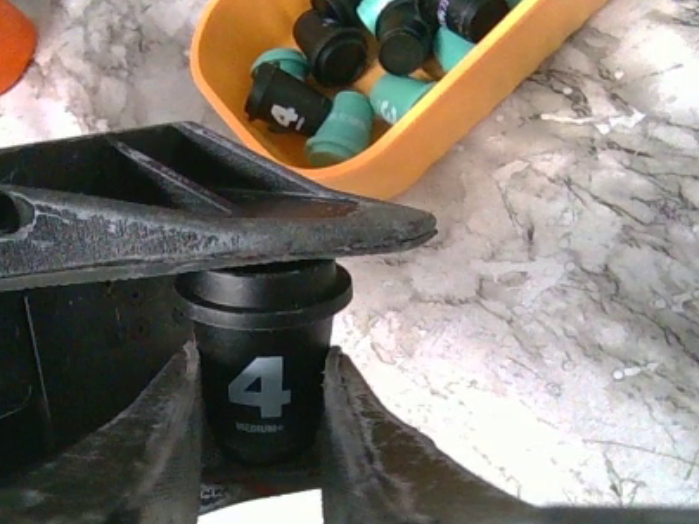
The camera's distance to the spot at (66, 258) comes out to 123 mm.
In the depth comparison of the spot at (533, 89) and the spot at (23, 317), the closer one is the spot at (23, 317).
Seen from the camera, the spot at (109, 265) lies at a depth of 125 mm.
The distance from the camera to the spot at (618, 246) is 325 mm.
Of the spot at (329, 16) and the spot at (96, 64), the more remote from the camera is the spot at (96, 64).
